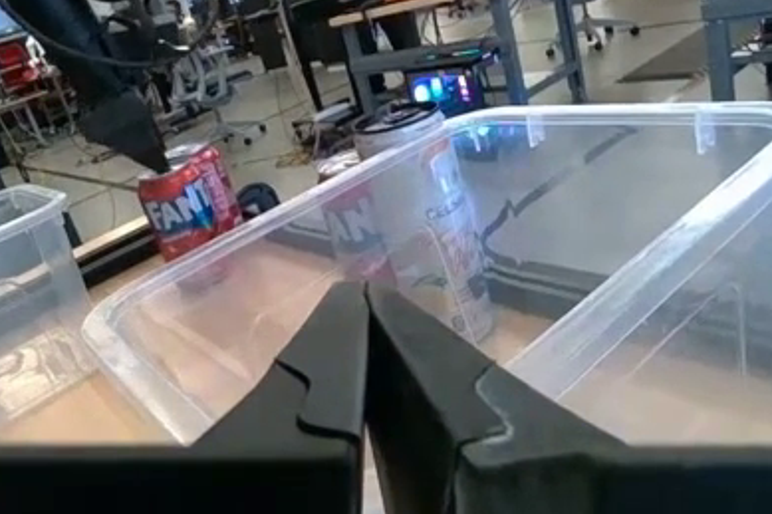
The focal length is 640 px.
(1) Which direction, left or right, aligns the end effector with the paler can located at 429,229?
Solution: Right
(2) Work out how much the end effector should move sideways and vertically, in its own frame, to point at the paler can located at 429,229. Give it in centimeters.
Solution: 6.4 cm to the right, 9.3 cm down
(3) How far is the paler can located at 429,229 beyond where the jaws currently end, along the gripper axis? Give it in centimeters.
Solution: 26.7 cm
